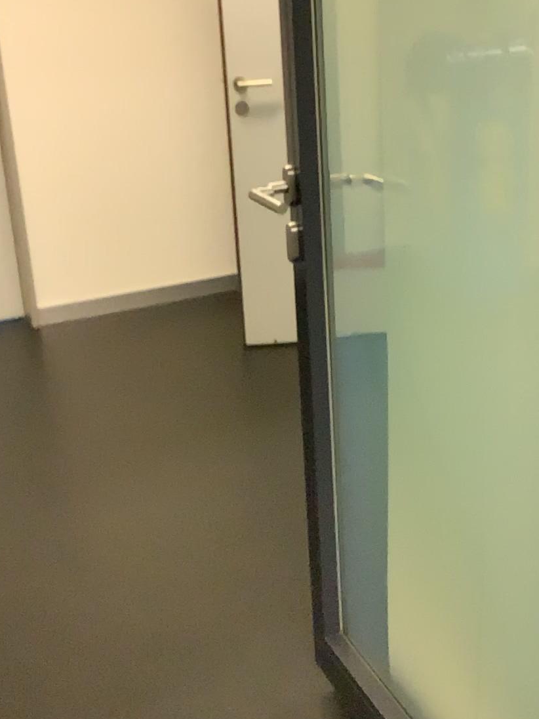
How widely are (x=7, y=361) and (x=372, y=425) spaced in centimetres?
255

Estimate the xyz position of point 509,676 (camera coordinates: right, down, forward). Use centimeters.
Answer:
(37, 49, 166)

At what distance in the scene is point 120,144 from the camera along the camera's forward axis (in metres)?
4.35

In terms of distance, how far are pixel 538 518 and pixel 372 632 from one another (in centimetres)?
56

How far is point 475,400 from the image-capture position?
1.59m

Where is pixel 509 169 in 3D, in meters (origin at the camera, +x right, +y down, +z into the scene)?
(0.32, -0.25, 1.39)

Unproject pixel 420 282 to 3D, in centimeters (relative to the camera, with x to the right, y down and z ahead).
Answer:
(24, -12, 164)

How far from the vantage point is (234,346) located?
4.06 m

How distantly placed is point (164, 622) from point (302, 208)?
111 cm

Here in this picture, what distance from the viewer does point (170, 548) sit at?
273 cm

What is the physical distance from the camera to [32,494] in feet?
10.0

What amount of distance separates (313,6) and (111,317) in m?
2.94

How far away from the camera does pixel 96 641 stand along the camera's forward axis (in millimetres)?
2384

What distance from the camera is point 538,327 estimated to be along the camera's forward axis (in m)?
1.41

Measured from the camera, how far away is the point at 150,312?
449 cm

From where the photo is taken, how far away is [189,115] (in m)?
4.42
